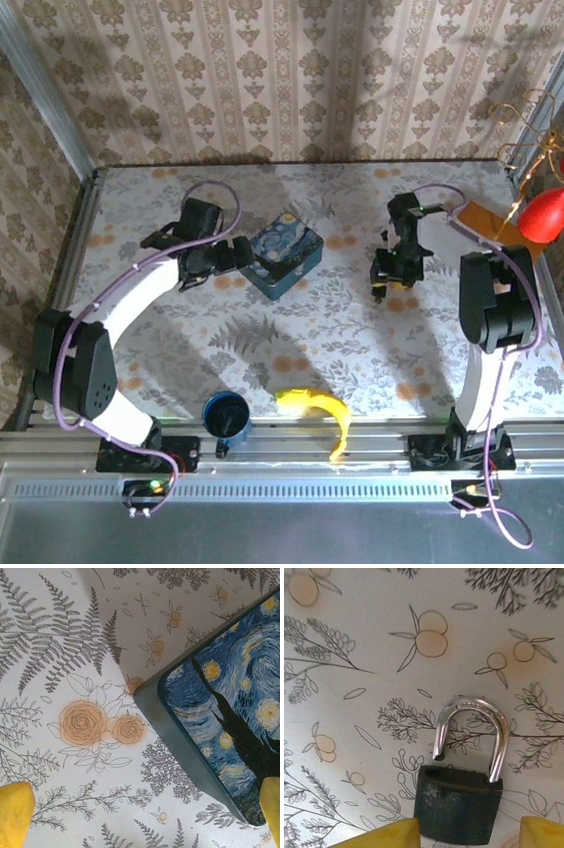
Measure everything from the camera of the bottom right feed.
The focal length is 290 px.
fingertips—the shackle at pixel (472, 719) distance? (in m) 0.038 metres away.
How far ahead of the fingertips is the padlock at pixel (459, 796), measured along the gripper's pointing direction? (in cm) That'd be 1.3 centimetres.
